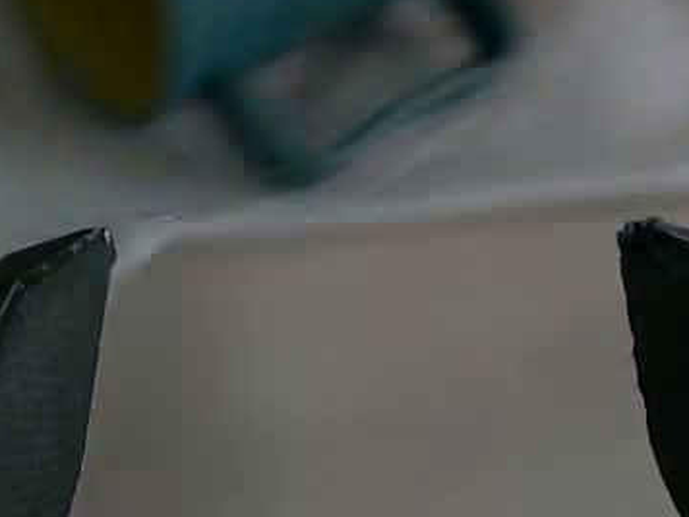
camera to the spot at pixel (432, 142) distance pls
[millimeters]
163 millimeters
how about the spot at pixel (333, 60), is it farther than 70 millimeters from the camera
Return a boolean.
True
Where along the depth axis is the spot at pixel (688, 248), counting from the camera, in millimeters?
86 millimeters
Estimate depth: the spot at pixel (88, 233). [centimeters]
9.5 centimeters
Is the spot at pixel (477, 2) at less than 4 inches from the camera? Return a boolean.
False
